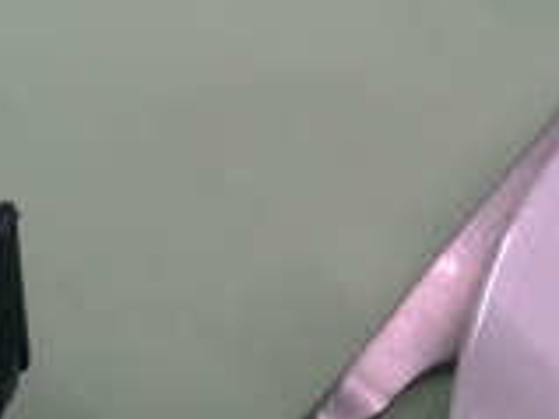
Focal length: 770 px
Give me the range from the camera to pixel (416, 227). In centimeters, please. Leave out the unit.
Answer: 18.0
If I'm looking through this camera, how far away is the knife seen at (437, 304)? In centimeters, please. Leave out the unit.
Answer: 17.1
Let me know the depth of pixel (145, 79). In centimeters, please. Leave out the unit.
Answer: 20.0
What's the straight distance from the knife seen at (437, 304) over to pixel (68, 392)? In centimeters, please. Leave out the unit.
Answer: 8.6
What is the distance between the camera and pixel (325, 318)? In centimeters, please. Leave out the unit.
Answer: 17.5
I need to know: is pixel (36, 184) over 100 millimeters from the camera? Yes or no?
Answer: Yes
